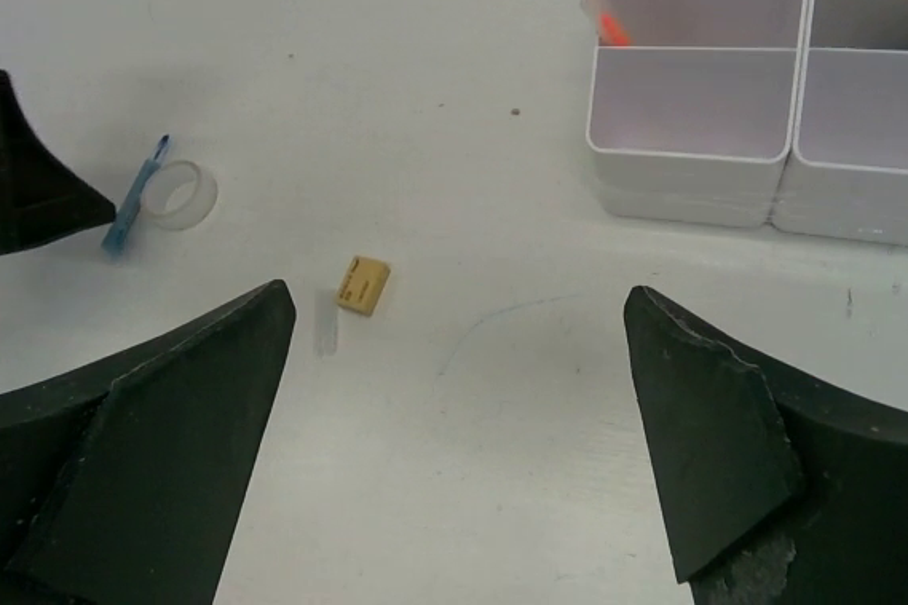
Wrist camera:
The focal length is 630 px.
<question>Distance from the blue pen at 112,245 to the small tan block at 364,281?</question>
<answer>About 8.6 inches apart.</answer>
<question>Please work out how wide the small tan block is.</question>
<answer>About 0.9 inches, judging by the image.</answer>
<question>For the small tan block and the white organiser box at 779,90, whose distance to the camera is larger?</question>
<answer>It would be the small tan block.</answer>
